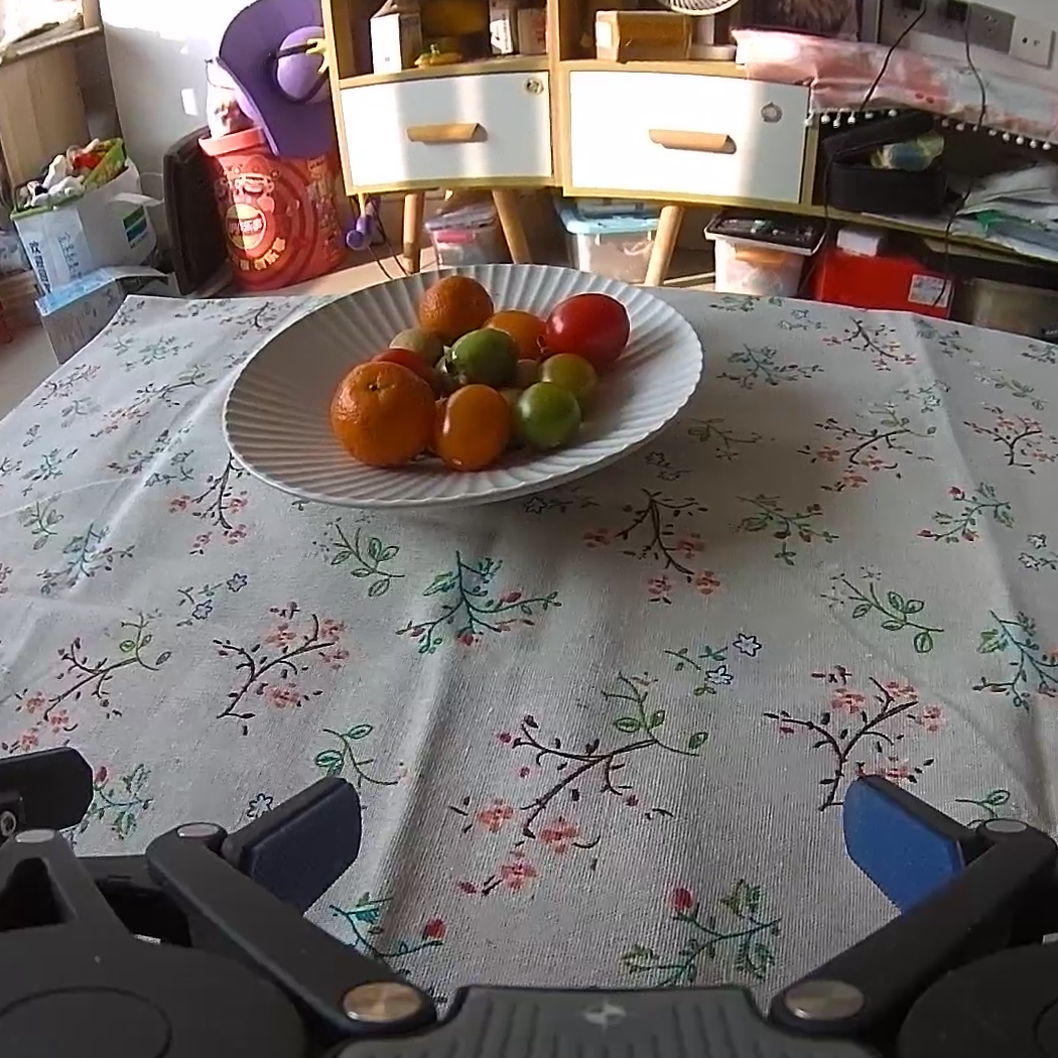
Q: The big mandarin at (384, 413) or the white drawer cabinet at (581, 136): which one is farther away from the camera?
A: The white drawer cabinet is farther.
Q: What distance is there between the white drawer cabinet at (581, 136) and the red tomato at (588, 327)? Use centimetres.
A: approx 88.7 centimetres
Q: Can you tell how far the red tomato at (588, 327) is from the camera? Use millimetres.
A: Estimated at 302 millimetres.
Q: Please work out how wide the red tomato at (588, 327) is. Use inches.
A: It's about 1.4 inches across.
